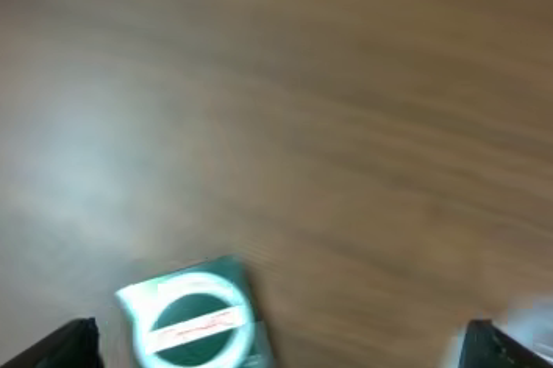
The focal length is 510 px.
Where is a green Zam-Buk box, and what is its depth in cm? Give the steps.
Pixel: (200, 342)
Opposite edges: (134, 351), (256, 313)
Apparent size = √((256 - 134)² + (351 - 313)²) = 128 px
Real size ≈ 6.4 cm
Depth = focal length · real size / apparent size = 510 · 6.4 / 128 = 25.5 cm
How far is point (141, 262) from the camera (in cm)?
29.2
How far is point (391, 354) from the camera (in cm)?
28.0
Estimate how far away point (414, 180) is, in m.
0.313
